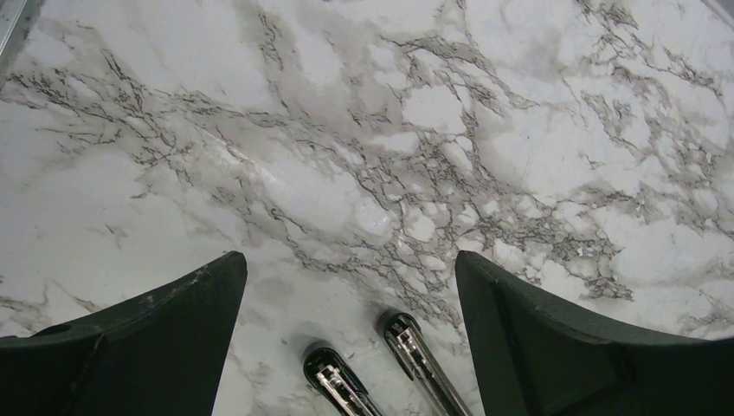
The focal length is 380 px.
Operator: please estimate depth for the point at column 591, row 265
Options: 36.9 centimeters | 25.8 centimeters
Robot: 36.9 centimeters
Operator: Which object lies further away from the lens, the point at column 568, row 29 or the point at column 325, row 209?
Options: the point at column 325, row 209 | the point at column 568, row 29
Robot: the point at column 568, row 29
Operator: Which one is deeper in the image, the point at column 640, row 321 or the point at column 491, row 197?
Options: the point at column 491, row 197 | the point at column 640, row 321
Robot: the point at column 640, row 321
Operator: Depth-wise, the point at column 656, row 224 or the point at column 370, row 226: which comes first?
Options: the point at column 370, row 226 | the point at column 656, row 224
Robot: the point at column 370, row 226
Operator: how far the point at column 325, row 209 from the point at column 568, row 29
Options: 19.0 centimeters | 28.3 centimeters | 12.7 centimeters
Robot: 28.3 centimeters
